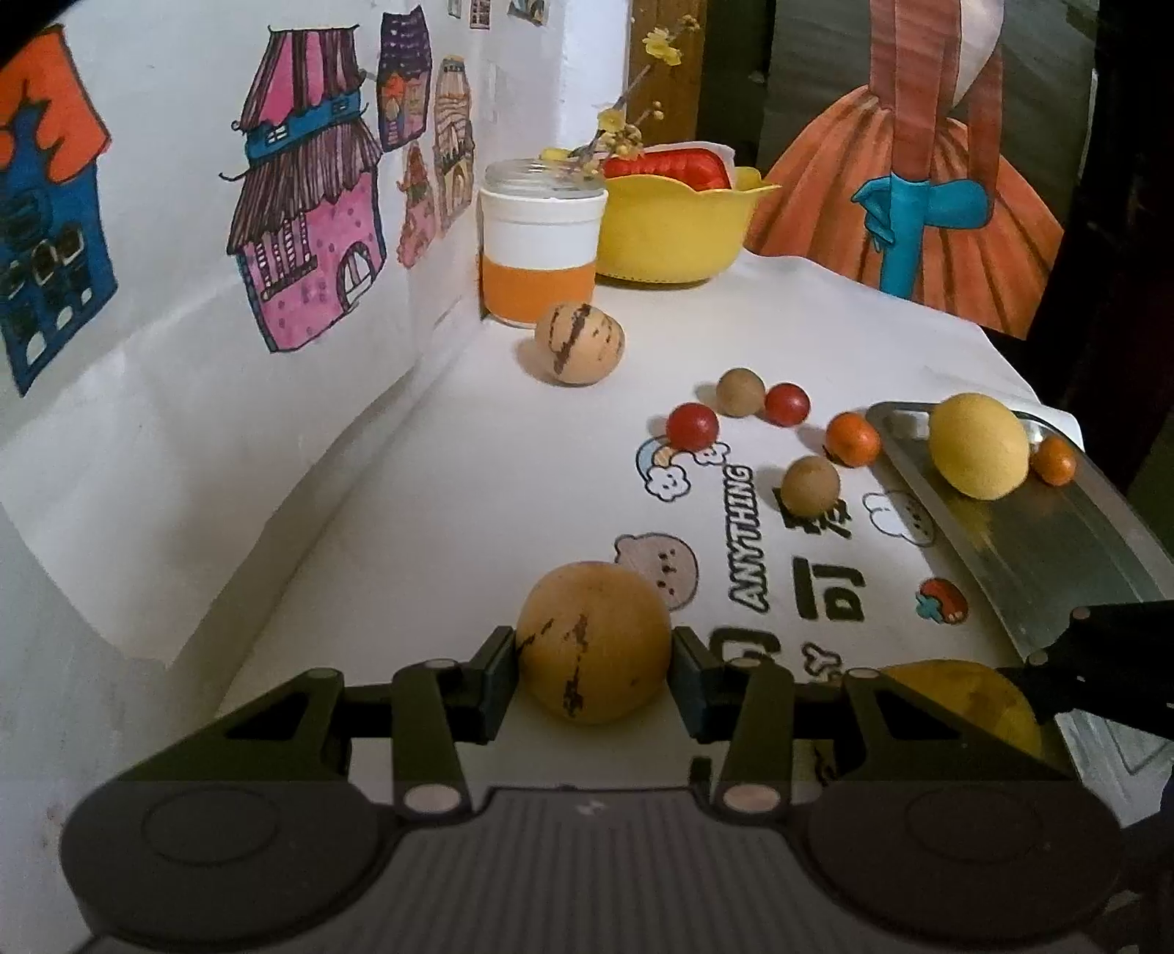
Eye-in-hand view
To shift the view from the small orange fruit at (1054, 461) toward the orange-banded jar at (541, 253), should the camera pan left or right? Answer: left
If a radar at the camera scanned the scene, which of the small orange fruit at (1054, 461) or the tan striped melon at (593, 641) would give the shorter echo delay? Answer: the tan striped melon
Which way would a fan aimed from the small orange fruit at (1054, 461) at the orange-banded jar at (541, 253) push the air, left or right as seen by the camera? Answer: left
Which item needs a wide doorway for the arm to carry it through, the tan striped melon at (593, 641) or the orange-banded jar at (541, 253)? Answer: the orange-banded jar
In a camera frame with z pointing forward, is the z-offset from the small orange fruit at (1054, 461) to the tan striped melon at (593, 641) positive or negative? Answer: negative
